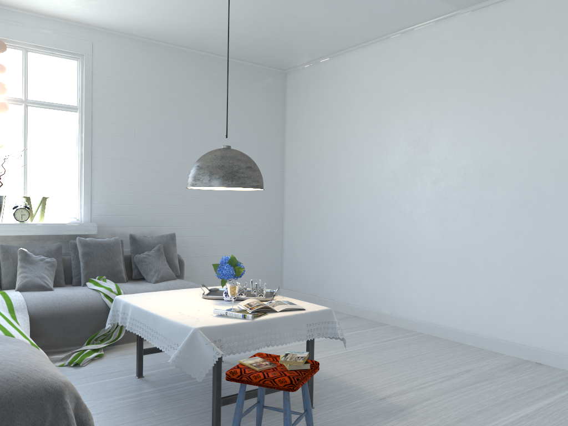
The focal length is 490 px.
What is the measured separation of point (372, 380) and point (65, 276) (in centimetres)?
365

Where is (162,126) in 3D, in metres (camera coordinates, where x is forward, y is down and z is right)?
(6.77, -1.31, -1.68)

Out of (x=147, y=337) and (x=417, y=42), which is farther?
(x=417, y=42)

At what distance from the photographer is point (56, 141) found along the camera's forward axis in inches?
237

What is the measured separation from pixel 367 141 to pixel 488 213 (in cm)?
199

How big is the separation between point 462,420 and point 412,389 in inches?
24.1

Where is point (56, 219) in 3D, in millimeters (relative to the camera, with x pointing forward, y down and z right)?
(6029, -24, -2784)

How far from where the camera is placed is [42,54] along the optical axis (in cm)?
589

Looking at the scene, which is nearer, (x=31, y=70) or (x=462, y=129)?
(x=462, y=129)

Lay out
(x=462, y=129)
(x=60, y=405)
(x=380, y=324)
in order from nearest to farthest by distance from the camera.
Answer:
(x=60, y=405)
(x=462, y=129)
(x=380, y=324)

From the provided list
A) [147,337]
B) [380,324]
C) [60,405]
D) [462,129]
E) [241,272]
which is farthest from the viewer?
[380,324]

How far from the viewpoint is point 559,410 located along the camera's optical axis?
3.63 metres

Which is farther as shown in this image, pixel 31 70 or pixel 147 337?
pixel 31 70

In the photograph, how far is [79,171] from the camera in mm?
6159

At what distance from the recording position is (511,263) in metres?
5.00

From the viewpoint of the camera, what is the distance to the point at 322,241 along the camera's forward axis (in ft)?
23.9

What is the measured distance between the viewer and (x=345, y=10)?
5.50m

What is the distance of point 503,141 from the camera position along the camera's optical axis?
5.06m

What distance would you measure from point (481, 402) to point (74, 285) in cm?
438

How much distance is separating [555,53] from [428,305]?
296 centimetres

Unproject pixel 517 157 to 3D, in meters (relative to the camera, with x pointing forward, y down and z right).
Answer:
(4.95, -0.65, 2.35)

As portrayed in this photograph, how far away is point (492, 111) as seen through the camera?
516 cm

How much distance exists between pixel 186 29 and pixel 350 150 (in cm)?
267
